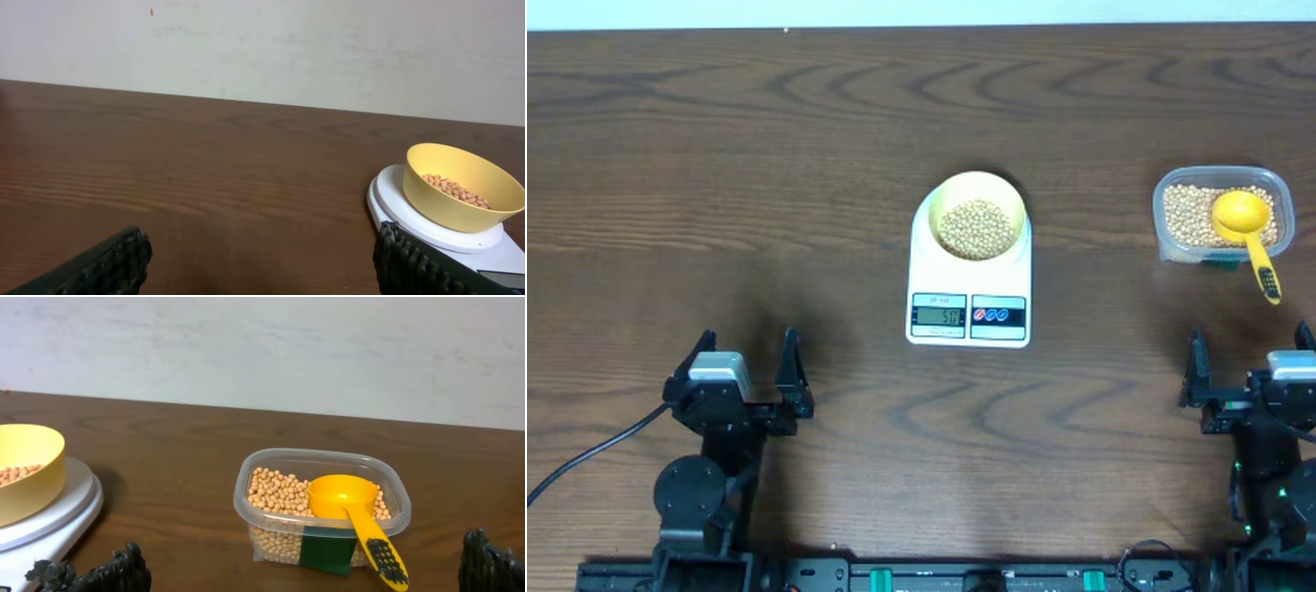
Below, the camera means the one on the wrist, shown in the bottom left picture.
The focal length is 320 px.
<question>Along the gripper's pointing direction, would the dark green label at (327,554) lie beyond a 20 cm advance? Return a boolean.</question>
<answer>false</answer>
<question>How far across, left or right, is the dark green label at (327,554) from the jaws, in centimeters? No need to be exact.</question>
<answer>3 cm right</answer>
